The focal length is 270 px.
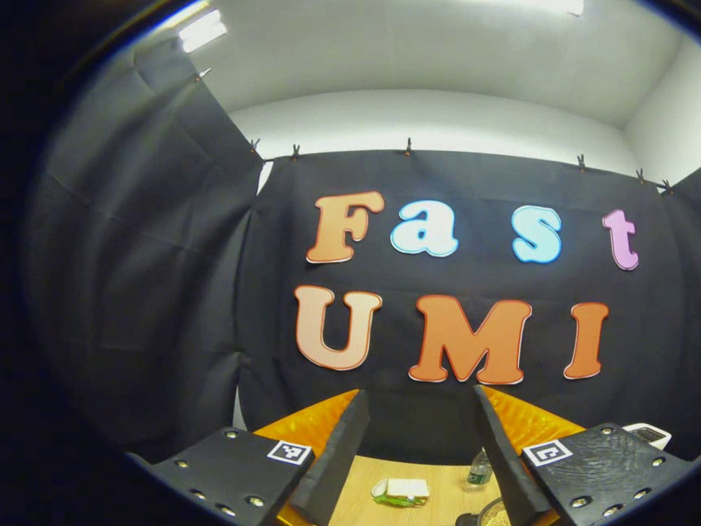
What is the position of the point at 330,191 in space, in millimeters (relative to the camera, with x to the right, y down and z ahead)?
(-90, -326, 1031)

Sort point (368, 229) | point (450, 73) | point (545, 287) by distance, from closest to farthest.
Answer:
point (545, 287) < point (368, 229) < point (450, 73)

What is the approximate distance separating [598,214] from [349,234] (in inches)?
38.20

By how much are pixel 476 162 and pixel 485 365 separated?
855 mm

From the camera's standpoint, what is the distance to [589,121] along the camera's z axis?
4.778 feet

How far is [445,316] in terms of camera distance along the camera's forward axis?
29.18 inches

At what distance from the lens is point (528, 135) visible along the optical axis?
5.614ft

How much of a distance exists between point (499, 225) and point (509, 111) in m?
2.09

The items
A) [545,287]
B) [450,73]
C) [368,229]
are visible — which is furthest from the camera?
[450,73]

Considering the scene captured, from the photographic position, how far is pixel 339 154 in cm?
110.4

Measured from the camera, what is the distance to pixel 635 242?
54.2 centimetres

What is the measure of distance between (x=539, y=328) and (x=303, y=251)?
0.88 metres

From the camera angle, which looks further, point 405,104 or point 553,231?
point 405,104

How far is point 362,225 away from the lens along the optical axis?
92.9cm

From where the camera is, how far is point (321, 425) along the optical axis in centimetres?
10.7

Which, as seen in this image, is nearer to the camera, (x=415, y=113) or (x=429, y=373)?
(x=429, y=373)

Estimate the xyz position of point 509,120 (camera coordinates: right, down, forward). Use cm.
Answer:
(139.8, -156.7, 177.7)

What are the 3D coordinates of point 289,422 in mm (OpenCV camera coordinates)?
(-38, 91, 109)

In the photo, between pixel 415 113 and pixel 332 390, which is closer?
pixel 332 390

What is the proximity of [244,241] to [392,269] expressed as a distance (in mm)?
631

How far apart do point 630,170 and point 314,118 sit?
129.16 inches

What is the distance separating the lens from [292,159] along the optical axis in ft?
3.91

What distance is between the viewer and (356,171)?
1.04 meters
